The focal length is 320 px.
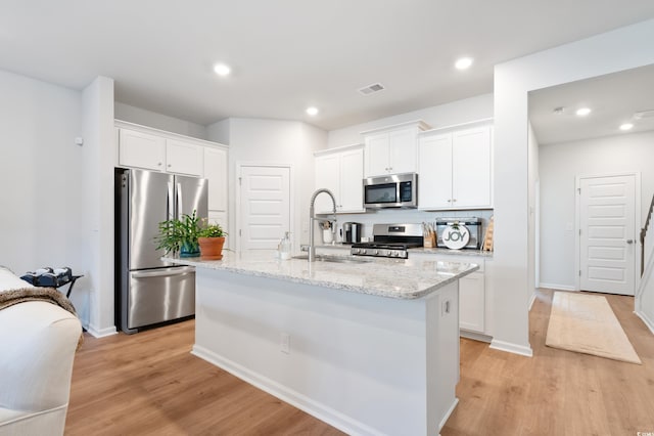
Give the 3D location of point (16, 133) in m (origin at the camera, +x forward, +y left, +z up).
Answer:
(3.26, 3.17, 0.86)

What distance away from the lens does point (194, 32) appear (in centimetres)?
256

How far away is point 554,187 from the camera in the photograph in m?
5.61

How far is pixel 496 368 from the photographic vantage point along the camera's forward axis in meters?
2.58

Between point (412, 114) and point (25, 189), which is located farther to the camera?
point (412, 114)

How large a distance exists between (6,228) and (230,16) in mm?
3058

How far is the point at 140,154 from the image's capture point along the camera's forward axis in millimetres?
3717

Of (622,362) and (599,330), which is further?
(599,330)

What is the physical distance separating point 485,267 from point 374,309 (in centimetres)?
195

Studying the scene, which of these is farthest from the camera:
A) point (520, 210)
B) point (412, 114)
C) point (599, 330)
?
point (412, 114)

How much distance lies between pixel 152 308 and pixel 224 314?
59.5 inches

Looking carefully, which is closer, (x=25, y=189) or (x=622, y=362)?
(x=622, y=362)

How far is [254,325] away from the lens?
91.0 inches

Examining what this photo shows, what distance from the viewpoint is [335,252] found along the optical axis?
4.38 metres

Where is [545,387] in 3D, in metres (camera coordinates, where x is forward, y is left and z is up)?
(2.28, -1.56, -1.21)

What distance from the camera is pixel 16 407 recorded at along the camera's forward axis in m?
0.94

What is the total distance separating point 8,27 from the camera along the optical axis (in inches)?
98.0

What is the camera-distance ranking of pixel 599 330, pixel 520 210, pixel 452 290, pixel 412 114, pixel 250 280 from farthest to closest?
pixel 412 114 → pixel 599 330 → pixel 520 210 → pixel 250 280 → pixel 452 290

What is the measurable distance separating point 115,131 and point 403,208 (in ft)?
11.5

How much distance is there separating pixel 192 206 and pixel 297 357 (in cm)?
258

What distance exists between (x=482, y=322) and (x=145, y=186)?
3808 millimetres

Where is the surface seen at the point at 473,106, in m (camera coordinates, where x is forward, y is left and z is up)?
(3.87, -1.77, 1.34)

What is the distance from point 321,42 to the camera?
2.71m
